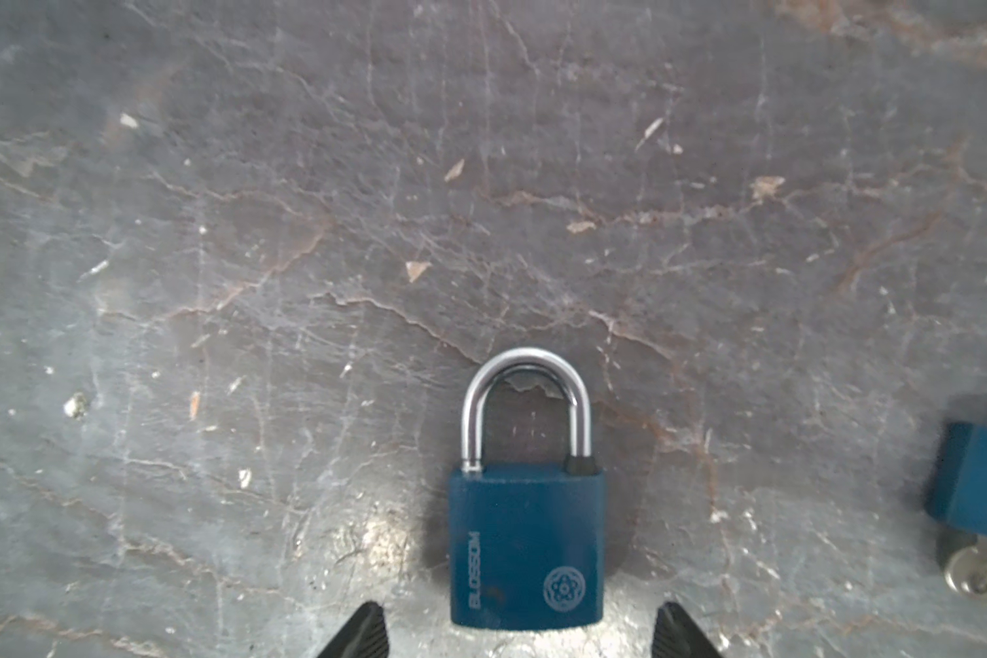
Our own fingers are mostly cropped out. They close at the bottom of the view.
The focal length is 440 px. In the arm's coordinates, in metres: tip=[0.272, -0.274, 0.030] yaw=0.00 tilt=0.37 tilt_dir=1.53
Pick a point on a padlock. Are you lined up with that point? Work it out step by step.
Padlock: at (527, 511)
Going straight down, the gripper lands at: (511, 608)
Error right in the image ≈ 0.004 m
Error up in the image ≈ 0.022 m
Image right, in the arm's axes = (cos(yaw), sin(yaw)) = (cos(0.00), sin(0.00)) = (1.000, 0.000)
Image up, in the arm's axes = (-sin(yaw), cos(yaw)) = (0.000, 1.000)
Move = error right × image right + error up × image up = 0.004 × (1.000, 0.000) + 0.022 × (0.000, 1.000) = (0.004, 0.022) m
Goal = tip + move = (0.272, -0.274) + (0.004, 0.022) = (0.276, -0.252) m
Length of the move = √(0.004² + 0.022²) = 0.022 m
Lined up (within 0.02 m)? 0.022 ≥ 0.02, so no
